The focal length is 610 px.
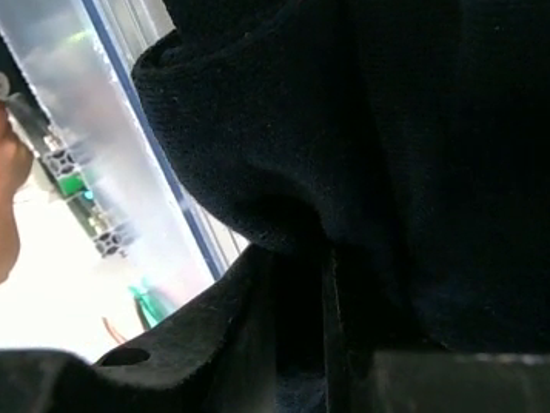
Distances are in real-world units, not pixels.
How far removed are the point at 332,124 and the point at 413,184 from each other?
0.74 inches

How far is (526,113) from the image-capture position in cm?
8.0

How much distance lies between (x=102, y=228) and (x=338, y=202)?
731mm

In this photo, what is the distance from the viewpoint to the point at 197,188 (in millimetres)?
120

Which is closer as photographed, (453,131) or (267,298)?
(453,131)

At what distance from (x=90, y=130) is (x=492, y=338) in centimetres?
40.8

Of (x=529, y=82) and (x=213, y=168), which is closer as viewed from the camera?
(x=529, y=82)

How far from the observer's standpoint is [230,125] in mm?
106

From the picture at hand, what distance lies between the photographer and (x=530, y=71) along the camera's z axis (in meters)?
0.08

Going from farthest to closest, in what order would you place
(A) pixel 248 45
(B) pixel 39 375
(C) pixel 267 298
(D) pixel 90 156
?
(D) pixel 90 156 → (C) pixel 267 298 → (A) pixel 248 45 → (B) pixel 39 375

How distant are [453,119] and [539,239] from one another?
2.3 centimetres

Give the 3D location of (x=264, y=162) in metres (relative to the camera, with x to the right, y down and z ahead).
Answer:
(-0.002, -0.008, 0.110)

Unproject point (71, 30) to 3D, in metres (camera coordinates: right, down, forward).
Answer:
(-0.106, -0.093, 0.320)

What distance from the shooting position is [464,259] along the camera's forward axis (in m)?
0.11

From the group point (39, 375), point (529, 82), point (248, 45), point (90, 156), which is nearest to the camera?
point (39, 375)

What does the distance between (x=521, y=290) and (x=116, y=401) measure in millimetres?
78

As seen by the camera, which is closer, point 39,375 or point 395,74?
point 39,375

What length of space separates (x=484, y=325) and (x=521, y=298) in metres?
0.01

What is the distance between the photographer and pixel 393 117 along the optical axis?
10.6 centimetres

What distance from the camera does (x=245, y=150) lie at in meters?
0.11

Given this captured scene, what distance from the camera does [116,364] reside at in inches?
2.88

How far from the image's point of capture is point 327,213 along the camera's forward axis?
0.388 feet

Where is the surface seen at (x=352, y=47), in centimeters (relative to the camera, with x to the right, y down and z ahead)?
(1.4, -2.9, 10.6)
